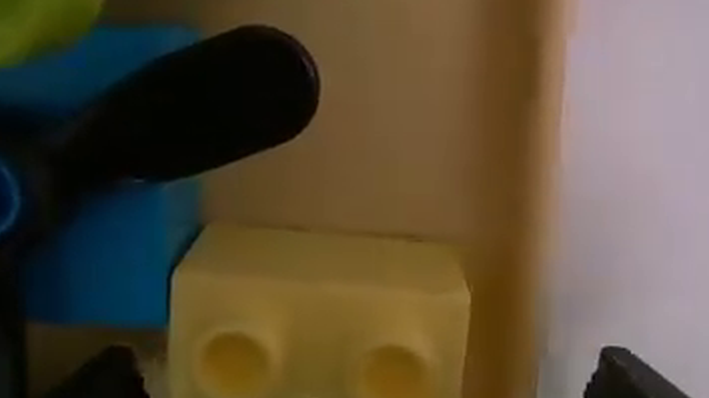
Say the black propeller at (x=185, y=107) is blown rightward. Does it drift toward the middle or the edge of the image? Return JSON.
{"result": "the middle"}

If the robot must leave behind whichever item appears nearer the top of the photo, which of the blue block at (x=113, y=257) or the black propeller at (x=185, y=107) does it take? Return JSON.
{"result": "the blue block"}

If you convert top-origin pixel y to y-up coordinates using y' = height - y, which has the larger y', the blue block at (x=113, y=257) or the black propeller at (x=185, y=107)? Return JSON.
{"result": "the black propeller"}

